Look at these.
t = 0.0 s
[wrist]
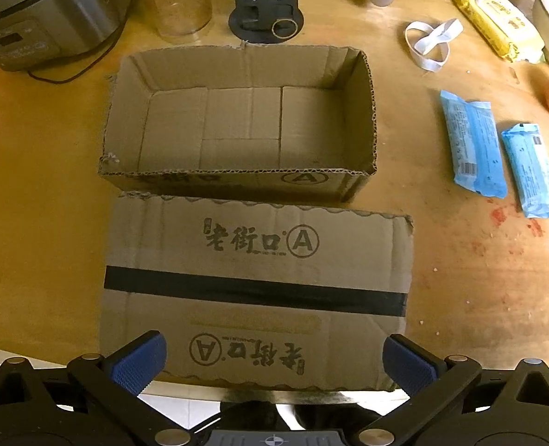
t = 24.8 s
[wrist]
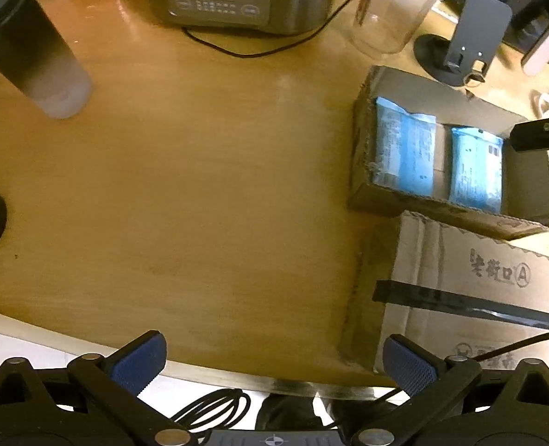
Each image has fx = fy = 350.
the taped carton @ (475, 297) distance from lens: 25.5 centimetres
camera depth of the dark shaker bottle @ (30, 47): 23.3 centimetres
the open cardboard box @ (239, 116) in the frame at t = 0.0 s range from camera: 35.0 centimetres
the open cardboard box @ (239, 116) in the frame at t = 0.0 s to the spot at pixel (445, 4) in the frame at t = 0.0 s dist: 37.7 centimetres
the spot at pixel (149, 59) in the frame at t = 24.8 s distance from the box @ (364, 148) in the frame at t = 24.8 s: 28.2 centimetres
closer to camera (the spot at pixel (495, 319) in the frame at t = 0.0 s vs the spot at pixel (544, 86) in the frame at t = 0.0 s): the spot at pixel (495, 319) in the frame at t = 0.0 s
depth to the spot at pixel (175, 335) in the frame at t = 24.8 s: 31.9 centimetres
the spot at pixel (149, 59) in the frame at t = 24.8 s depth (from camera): 37.2 centimetres
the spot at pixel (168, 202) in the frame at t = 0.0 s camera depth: 24.5 centimetres
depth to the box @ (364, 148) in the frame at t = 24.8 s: 29.3 centimetres
